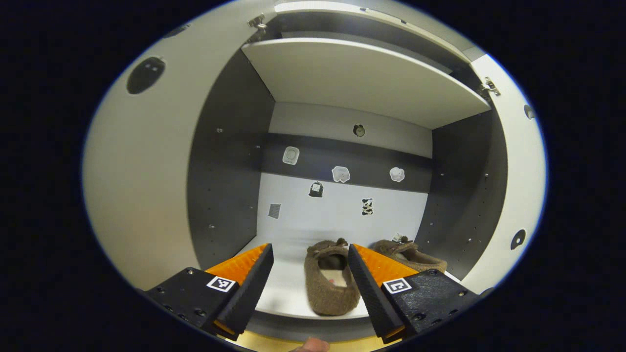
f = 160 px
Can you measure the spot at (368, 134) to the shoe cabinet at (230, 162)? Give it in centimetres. 31.8cm
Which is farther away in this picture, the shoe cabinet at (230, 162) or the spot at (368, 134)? The spot at (368, 134)
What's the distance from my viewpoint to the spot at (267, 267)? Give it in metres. 0.118m
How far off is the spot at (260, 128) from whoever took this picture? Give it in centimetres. 31.7cm
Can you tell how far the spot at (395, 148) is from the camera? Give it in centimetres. 35.8cm
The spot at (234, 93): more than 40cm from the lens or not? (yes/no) No
